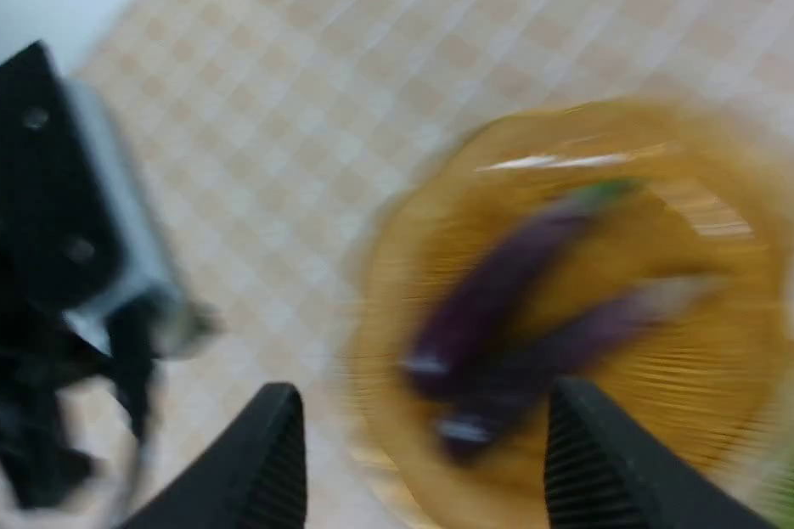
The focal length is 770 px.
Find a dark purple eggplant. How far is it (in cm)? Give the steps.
Location: (503, 394)
Edges: (442, 437), (671, 277)
Size in the image = sqrt((671 - 442)^2 + (437 - 277)^2) = 279 px
True size: about 14.4 cm
Depth = focal length * true size / size in the image = 770 * 14.4 / 279 = 39.7 cm
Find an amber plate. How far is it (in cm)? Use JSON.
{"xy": [692, 379], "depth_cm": 37.7}
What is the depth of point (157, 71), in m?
0.677
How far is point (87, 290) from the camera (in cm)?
21.1
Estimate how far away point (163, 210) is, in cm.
62.3
